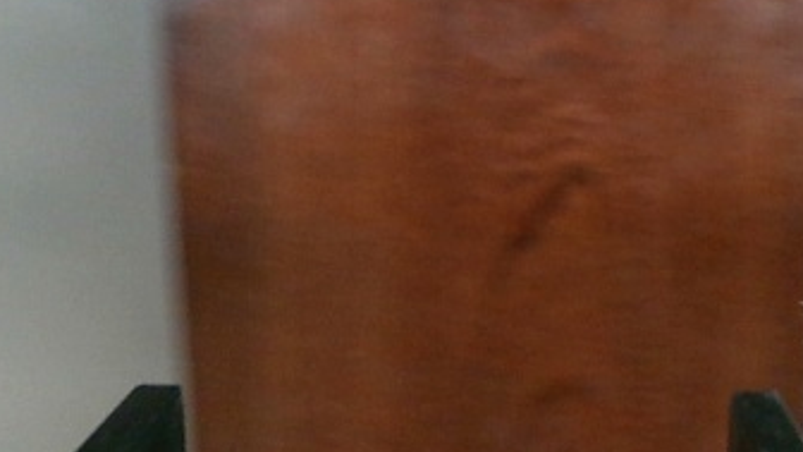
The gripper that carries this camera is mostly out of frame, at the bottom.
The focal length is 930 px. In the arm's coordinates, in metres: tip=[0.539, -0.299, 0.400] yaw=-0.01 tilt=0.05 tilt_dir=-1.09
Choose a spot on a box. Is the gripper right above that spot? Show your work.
Box: pixel (510, 245)
Going straight down, the gripper lands at: (475, 183)
Offset right in the image ≈ 0.013 m
Offset up in the image ≈ -0.026 m
Image right, in the arm's axes = (cos(yaw), sin(yaw)) = (cos(-0.01), sin(-0.01)) = (1.000, -0.010)
Image up, in the arm's axes = (-sin(yaw), cos(yaw)) = (0.010, 1.000)
Move = offset right × image right + offset up × image up = 0.013 × (1.000, -0.010) + (-0.026) × (0.010, 1.000) = (0.013, -0.026) m
Goal = tip + move = (0.539, -0.299) + (0.013, -0.026) = (0.552, -0.325) m
Length of the move = √(0.013² + (-0.026)²) = 0.029 m
Lined up (within 0.02 m)? 0.029 ≥ 0.02, so no
